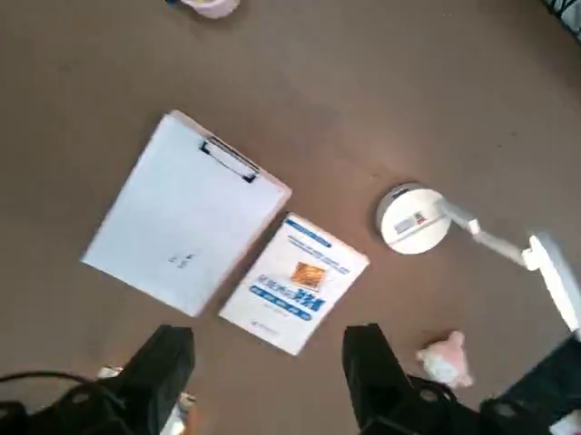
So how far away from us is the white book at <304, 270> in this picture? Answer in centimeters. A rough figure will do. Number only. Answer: 62
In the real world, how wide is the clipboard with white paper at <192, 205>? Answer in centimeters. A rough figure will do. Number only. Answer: 22
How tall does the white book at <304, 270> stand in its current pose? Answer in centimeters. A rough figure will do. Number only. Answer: 2
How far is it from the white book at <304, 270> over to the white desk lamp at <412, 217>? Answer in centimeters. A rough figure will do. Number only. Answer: 20
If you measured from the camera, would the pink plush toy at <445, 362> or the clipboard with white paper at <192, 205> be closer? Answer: clipboard with white paper
